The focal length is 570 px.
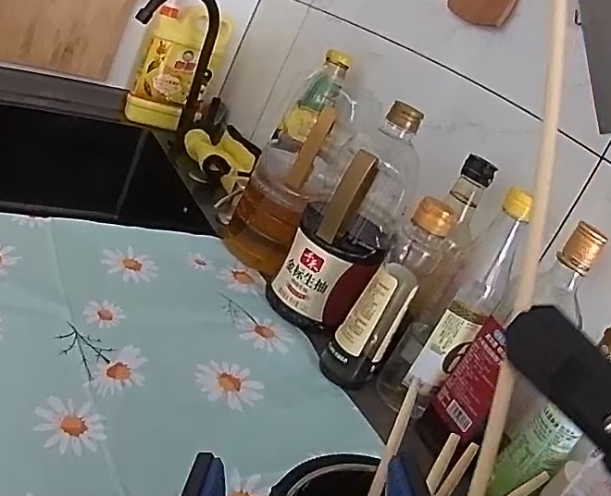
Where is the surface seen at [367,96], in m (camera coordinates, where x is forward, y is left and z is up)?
(0.753, -0.083, 0.206)

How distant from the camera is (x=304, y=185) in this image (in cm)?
64.8

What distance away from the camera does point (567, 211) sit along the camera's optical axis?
49.5cm

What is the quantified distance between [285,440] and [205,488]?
0.363 m

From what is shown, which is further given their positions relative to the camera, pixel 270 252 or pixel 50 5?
pixel 50 5

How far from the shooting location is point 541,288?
0.459 metres

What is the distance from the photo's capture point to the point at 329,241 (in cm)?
57.8

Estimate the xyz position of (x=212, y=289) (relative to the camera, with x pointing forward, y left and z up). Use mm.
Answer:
(610, 100, -43)

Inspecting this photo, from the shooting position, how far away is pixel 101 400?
39.9 centimetres

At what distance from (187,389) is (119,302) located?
0.120 meters

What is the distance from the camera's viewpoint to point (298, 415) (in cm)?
48.2

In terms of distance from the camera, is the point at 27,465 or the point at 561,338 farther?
the point at 27,465

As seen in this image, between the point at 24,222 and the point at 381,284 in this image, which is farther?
the point at 24,222

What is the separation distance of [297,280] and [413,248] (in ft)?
0.479

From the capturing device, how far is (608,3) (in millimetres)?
458

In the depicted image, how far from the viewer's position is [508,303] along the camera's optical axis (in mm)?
485

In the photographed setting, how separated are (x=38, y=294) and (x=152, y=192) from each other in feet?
1.653

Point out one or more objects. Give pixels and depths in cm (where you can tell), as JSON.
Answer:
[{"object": "sauce bottles", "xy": [354, 279]}, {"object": "daisy-print tablecloth", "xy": [12, 376], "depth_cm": 37.8}, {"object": "sink", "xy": [67, 160], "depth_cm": 96.6}, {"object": "held chopstick", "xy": [542, 188]}]
